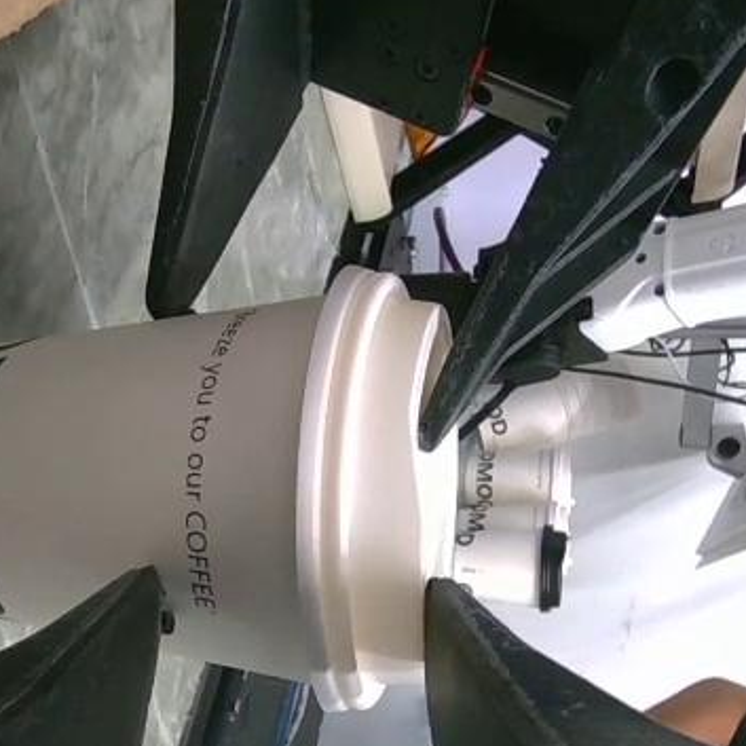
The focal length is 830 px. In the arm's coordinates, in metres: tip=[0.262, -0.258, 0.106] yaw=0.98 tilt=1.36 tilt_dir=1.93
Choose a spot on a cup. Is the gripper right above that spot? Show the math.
Cup: pixel (136, 493)
Where the gripper would land: (31, 582)
Error right in the picture ≈ -0.012 m (measured parallel to the ground, though from here the point appears right of the landing spot)
Error up in the picture ≈ 0.017 m
Picture right, in the arm's axes = (cos(yaw), sin(yaw)) = (cos(0.98), sin(0.98)) = (0.557, 0.830)
Picture up, in the arm's axes = (-sin(yaw), cos(yaw)) = (-0.830, 0.557)
Move = error right * picture right + error up * picture up = -0.012 * (0.557, 0.830) + 0.017 * (-0.830, 0.557) = (-0.021, 0.000) m
Target = tip + move = (0.262, -0.258) + (-0.021, 0.000) = (0.241, -0.258) m
Distance to move = sqrt((-0.021)^2 + 0.000^2) = 0.021 m
Lined up (within 0.02 m)? 0.021 >= 0.02, so no
